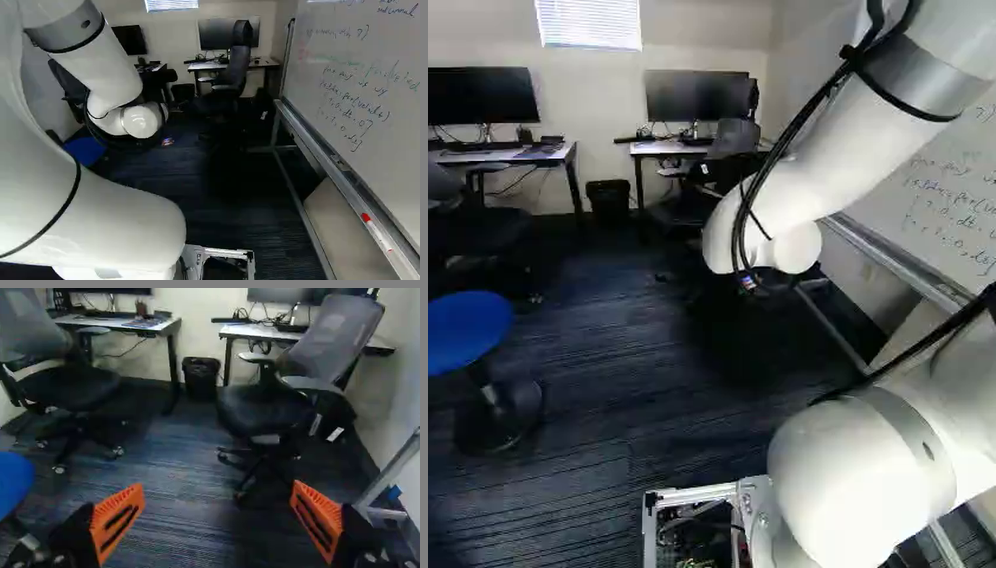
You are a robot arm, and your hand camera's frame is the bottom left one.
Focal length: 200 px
Operator: I'd like to know the width of the black bin seen at (201, 375). Roughly is fine.
Robot: ~0.3 m
